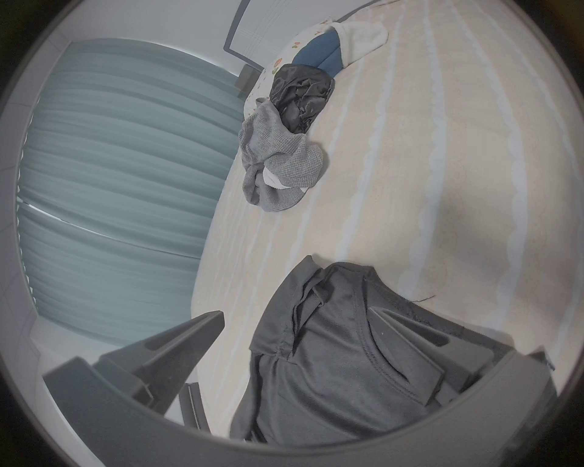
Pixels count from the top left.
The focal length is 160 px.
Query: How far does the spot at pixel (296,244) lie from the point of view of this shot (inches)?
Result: 9.2 in
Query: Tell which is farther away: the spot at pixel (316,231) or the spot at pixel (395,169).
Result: the spot at pixel (316,231)
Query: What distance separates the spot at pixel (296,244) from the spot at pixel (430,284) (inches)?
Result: 6.9 in
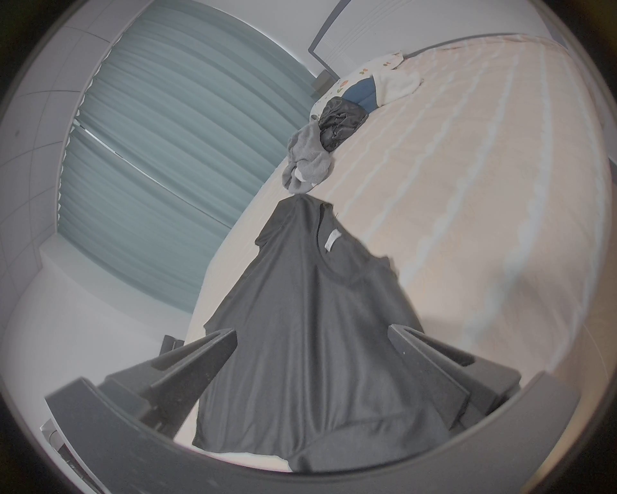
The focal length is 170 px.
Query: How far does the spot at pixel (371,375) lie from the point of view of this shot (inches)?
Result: 4.4 in
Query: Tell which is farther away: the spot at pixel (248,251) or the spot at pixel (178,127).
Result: the spot at pixel (178,127)
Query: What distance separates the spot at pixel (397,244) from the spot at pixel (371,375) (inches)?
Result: 5.1 in
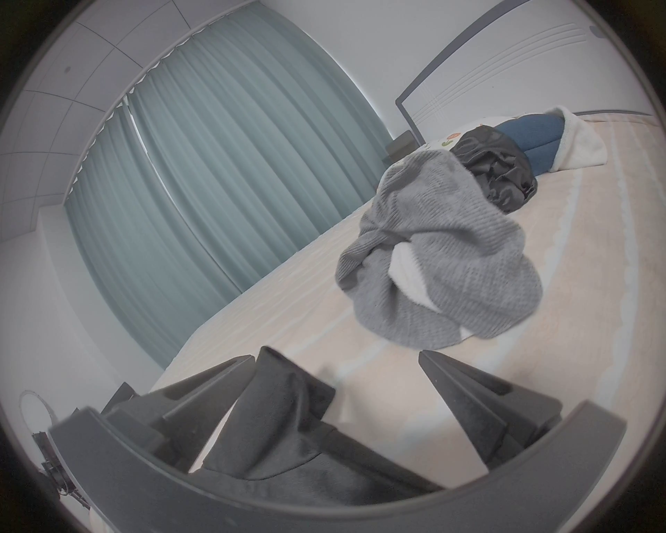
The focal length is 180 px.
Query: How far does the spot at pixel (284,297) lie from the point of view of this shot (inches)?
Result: 16.7 in
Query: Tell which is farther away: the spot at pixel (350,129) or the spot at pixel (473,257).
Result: the spot at pixel (350,129)
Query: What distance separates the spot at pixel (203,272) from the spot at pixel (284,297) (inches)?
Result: 49.3 in
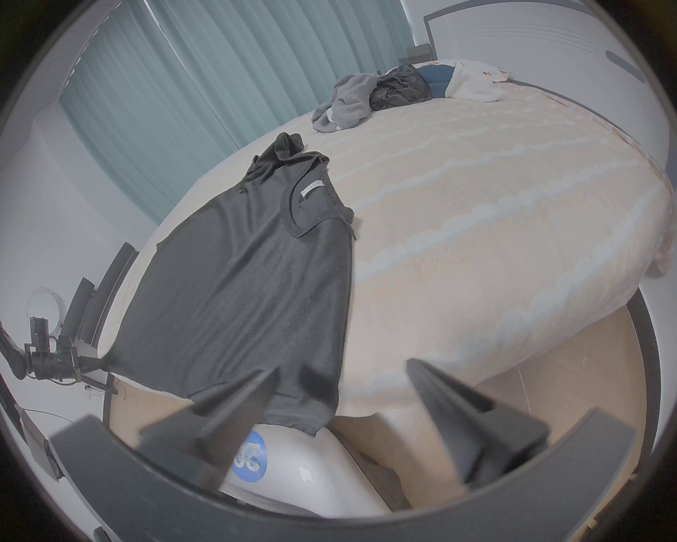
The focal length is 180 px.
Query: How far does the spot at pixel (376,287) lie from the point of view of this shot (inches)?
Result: 4.7 in
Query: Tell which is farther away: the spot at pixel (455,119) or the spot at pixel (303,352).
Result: the spot at pixel (455,119)
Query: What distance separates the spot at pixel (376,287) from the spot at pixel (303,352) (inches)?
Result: 2.5 in
